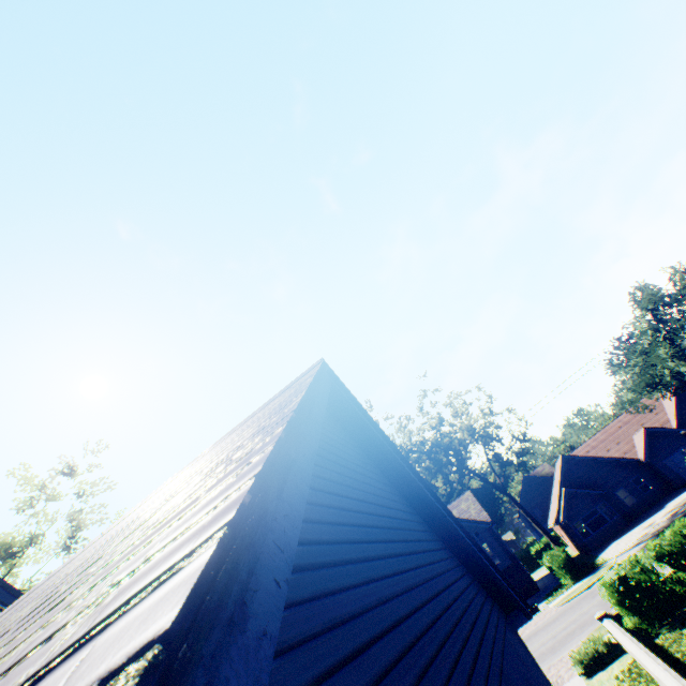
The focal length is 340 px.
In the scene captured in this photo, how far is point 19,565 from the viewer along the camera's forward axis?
20422 millimetres

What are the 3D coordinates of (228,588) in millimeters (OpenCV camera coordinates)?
(-272, 587, 818)

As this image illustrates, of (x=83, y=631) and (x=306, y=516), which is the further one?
(x=306, y=516)

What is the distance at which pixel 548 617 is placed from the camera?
892 inches

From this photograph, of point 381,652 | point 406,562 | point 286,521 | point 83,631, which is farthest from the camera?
point 406,562

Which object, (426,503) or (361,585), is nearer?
(361,585)

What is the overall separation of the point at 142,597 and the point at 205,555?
0.26 m

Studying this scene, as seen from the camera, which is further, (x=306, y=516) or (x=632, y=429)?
(x=632, y=429)

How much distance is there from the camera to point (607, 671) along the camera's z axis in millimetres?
11805

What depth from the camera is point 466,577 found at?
6.25 meters

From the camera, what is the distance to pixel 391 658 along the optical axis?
2.23 metres

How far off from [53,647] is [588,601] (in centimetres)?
2803

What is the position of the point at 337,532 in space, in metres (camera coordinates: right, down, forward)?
(-0.05, 1.56, 2.83)

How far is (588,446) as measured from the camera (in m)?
40.7

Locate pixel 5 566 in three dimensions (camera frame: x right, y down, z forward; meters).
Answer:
(-17.83, 11.82, 18.14)

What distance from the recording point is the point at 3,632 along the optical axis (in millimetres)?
2877

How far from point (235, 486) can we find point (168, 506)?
151cm

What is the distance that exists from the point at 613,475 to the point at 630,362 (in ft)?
38.4

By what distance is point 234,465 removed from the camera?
1960mm

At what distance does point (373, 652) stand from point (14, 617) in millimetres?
3925

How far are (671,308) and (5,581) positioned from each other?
47.0 meters

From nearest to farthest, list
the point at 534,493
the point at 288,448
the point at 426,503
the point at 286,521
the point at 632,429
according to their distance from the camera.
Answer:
the point at 286,521
the point at 288,448
the point at 426,503
the point at 632,429
the point at 534,493

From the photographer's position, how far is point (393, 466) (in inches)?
240
